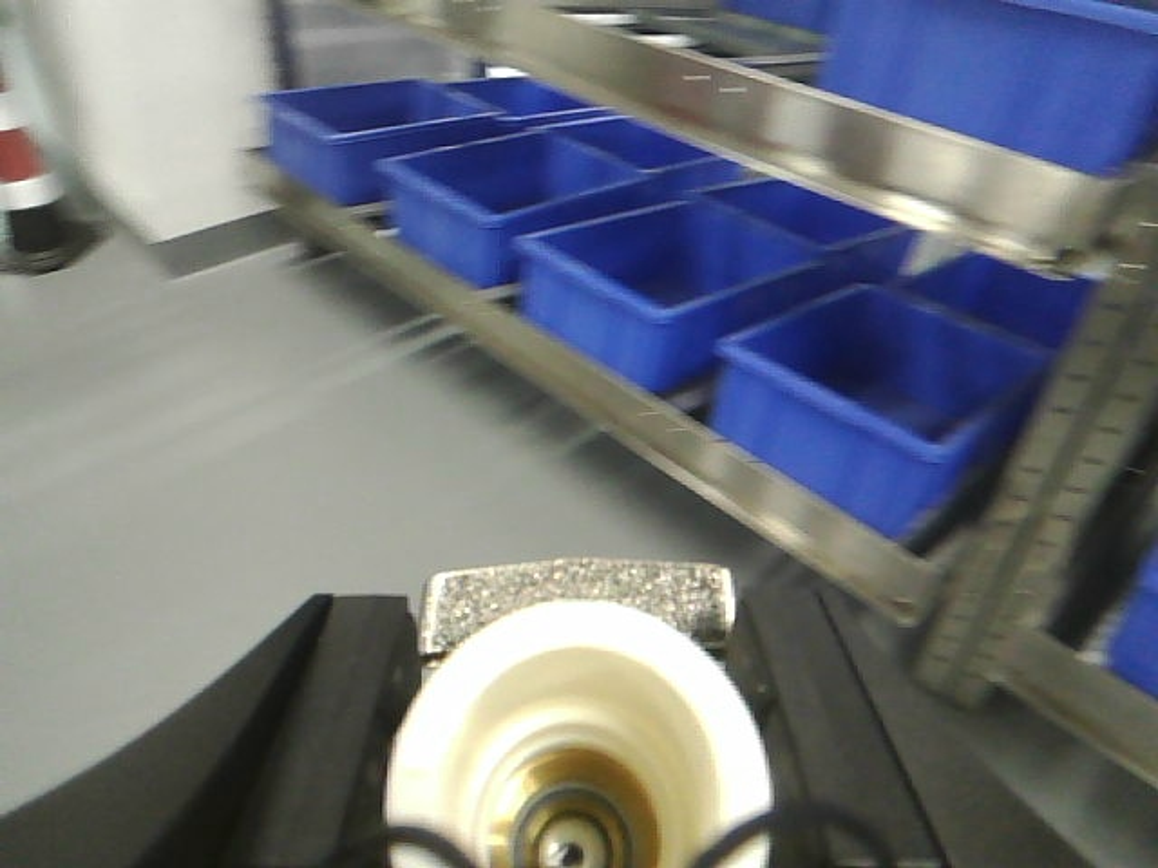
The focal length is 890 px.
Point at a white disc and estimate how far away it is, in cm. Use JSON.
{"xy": [576, 740], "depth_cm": 12.0}
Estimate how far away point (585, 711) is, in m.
0.121
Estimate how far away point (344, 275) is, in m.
2.425
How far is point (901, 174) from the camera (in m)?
0.979
